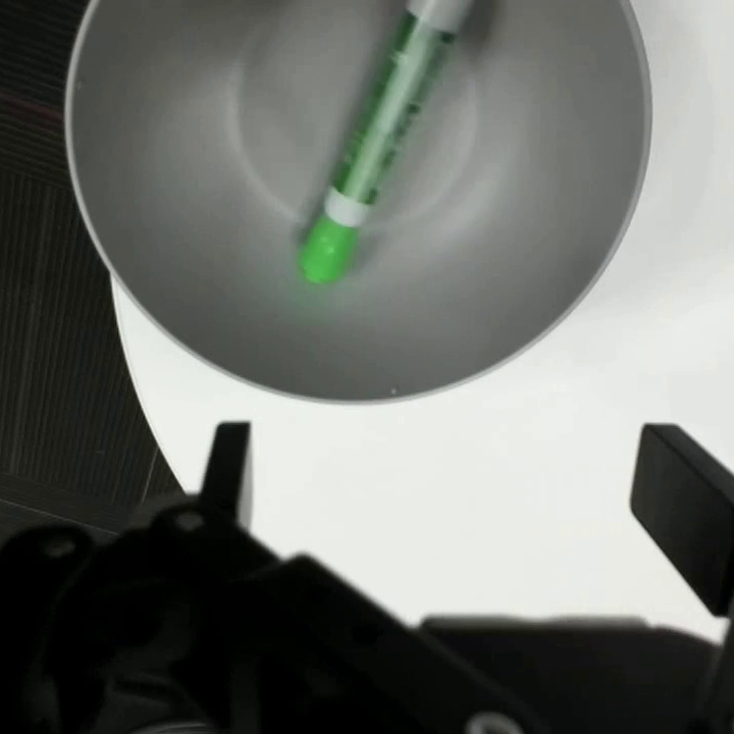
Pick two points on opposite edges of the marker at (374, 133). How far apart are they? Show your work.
Physical span ≈ 1.9 cm
Edges: (354, 124), (401, 146)
Span in pixels = √((401 − 354)² + (146 − 124)²) = 52 px
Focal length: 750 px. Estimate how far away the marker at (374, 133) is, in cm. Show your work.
Distance from the camera = focal length × physical span / span in pixels = 750 × 1.9 / 52 = 27.4 cm
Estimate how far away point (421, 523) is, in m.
0.403
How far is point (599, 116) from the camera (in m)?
0.235
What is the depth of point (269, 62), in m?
0.273
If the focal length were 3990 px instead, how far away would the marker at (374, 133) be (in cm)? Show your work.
Distance from the camera = focal length × physical span / span in pixels = 3990 × 1.9 / 52 = 145.8 cm
